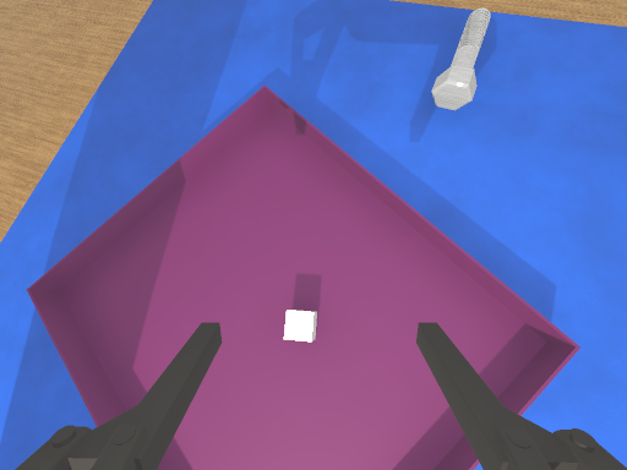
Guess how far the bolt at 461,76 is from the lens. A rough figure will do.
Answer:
The camera sees the bolt at 461,76 at a depth of 228 mm.
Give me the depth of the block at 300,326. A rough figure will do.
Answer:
From the lens, the block at 300,326 is about 198 mm away.
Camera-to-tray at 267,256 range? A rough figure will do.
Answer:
The distance between the lens and the tray at 267,256 is 238 mm.
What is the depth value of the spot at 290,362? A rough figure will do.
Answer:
The distance between the lens and the spot at 290,362 is 212 mm.
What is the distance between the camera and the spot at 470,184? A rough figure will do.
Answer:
The camera is separated from the spot at 470,184 by 234 mm.
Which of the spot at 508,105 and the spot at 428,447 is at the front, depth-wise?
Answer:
From the camera's viewpoint, the closer of the spot at 508,105 and the spot at 428,447 is the spot at 428,447.
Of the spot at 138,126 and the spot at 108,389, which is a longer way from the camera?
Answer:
Of the spot at 138,126 and the spot at 108,389, the one sitting further away is the spot at 138,126.
